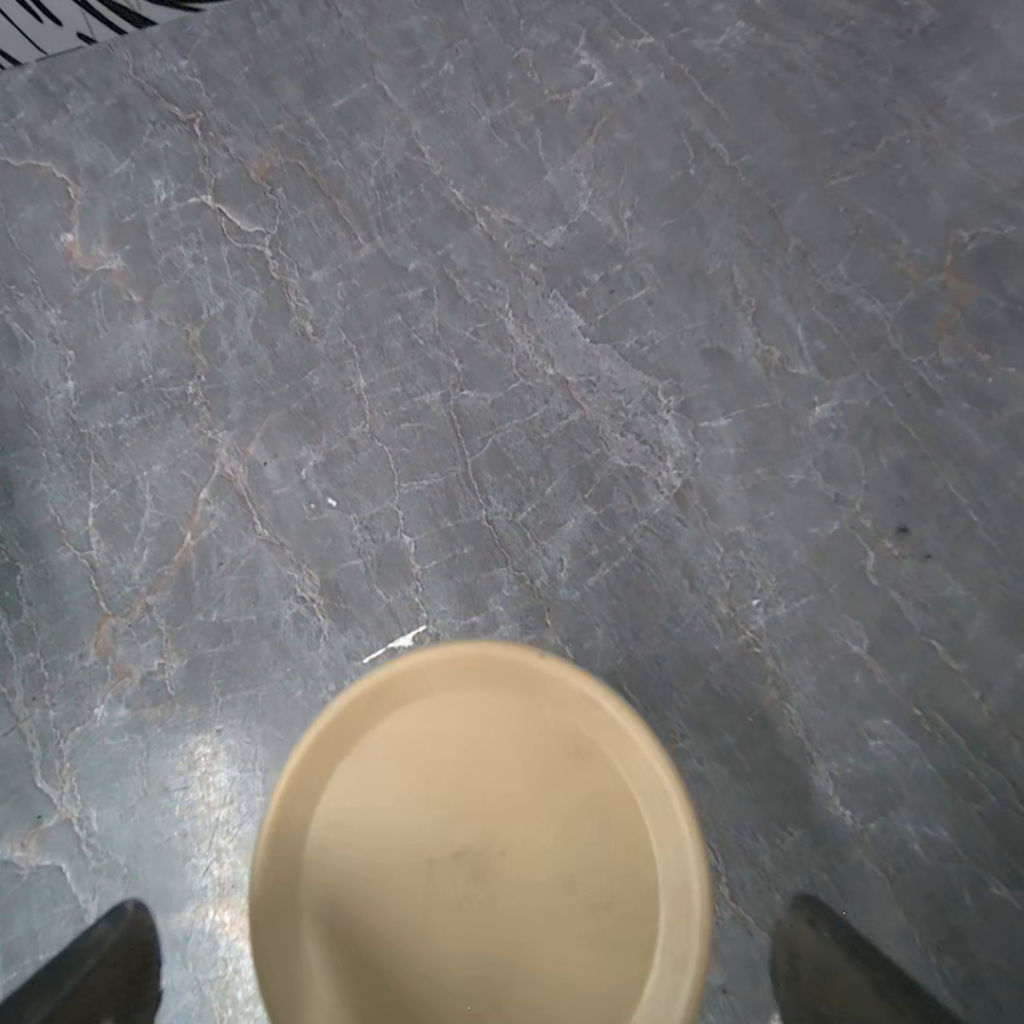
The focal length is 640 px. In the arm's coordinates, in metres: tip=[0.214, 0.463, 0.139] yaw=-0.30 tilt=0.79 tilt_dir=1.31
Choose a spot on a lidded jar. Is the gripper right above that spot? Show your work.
Lidded jar: at (478, 887)
Spot straight below the gripper: (474, 914)
Error right in the image ≈ 0.001 m
Error up in the image ≈ 0.004 m
Image right, in the arm's axes = (cos(yaw), sin(yaw)) = (cos(-0.30), sin(-0.30)) = (0.955, -0.296)
Image up, in the arm's axes = (-sin(yaw), cos(yaw)) = (0.296, 0.955)
Move = error right × image right + error up × image up = 0.001 × (0.955, -0.296) + 0.004 × (0.296, 0.955) = (0.002, 0.004) m
New position = tip + move = (0.214, 0.463) + (0.002, 0.004) = (0.216, 0.467) m
Distance to move = √(0.002² + 0.004²) = 0.004 m
Lined up (within 0.02 m)? 0.004 < 0.02, so yes
